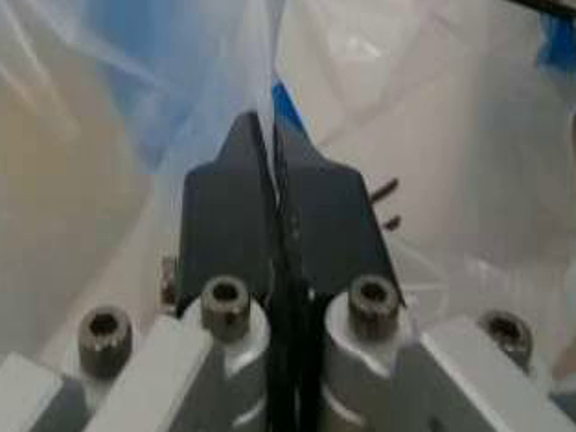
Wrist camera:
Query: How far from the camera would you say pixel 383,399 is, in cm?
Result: ~8.8 cm
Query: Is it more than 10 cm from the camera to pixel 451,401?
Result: no
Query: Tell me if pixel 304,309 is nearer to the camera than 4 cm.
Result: no
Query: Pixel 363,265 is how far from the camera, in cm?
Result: ~10.1 cm
